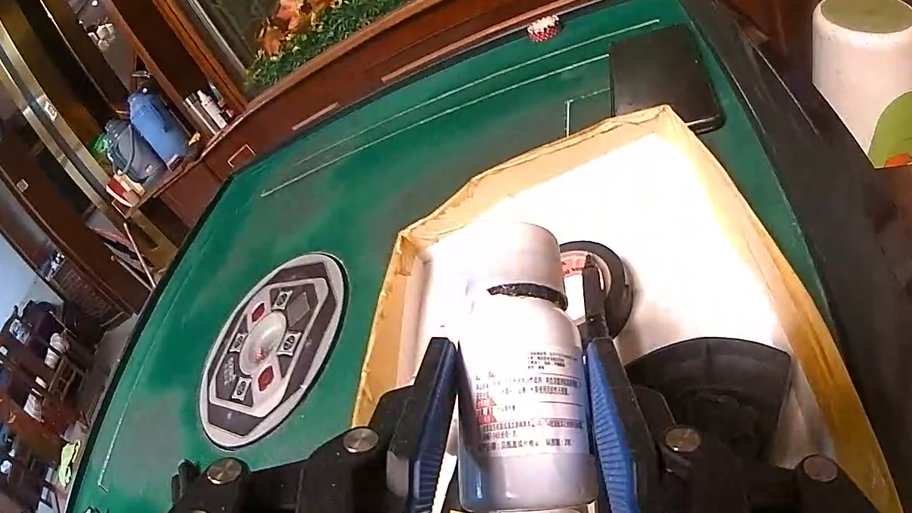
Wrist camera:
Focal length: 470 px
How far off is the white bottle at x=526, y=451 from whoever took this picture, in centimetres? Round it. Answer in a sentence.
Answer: Seen from the camera, the white bottle at x=526, y=451 lies at a depth of 9 cm.
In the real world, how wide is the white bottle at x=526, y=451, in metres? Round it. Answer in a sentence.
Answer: A grasp on the white bottle at x=526, y=451 requires a jaw opening of about 0.03 m.
